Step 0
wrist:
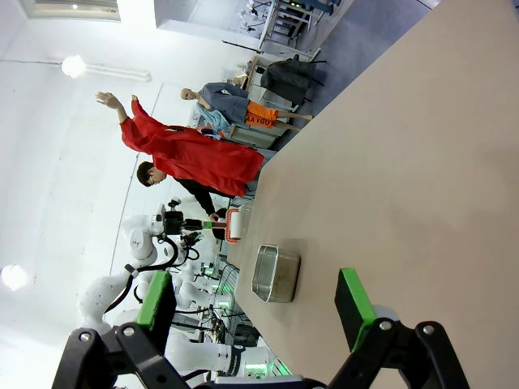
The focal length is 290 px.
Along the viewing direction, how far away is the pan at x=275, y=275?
0.58 m
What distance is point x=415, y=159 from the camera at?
0.33 m
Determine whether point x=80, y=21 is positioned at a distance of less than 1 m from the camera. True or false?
False
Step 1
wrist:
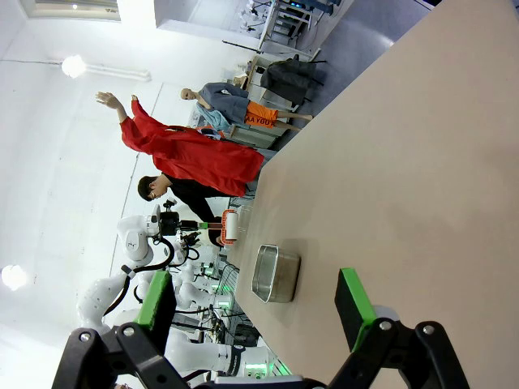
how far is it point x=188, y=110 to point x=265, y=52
1.68 m
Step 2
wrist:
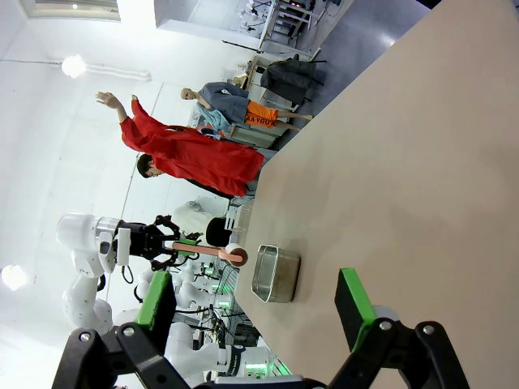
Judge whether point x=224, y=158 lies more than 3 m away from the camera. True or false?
False
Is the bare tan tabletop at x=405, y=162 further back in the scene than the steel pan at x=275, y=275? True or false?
False
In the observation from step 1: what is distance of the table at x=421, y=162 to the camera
0.31 m
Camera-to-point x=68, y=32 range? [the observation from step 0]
3.13 m
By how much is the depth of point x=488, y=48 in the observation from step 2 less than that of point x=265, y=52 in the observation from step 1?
3.47 m
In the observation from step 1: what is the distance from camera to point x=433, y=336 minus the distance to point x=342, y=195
-0.42 m
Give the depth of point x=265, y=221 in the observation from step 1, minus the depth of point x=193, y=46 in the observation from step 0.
-2.55 m
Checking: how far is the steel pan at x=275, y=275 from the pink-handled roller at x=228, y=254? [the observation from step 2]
0.13 m
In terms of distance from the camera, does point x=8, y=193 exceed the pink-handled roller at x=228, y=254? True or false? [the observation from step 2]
True
